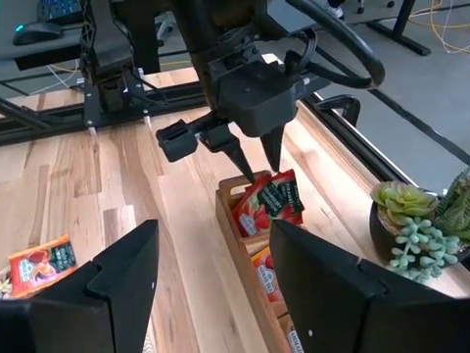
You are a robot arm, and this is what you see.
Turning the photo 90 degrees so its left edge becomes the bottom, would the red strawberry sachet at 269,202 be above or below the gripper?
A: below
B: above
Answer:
B
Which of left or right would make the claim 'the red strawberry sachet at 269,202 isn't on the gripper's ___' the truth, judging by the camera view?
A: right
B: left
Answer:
B
